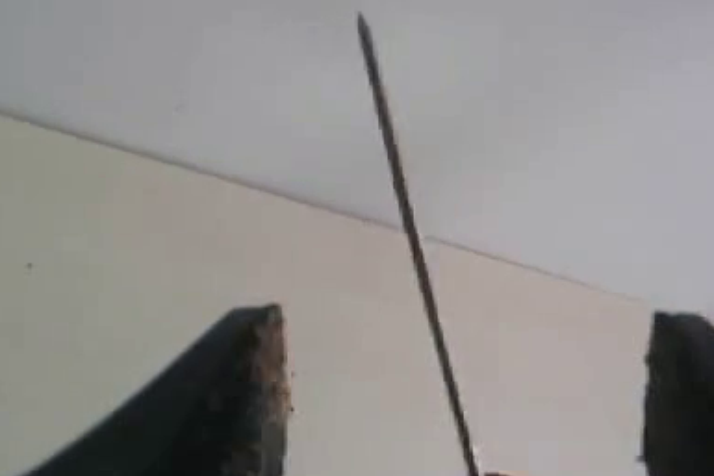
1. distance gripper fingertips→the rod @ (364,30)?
Something like 0.257 m.
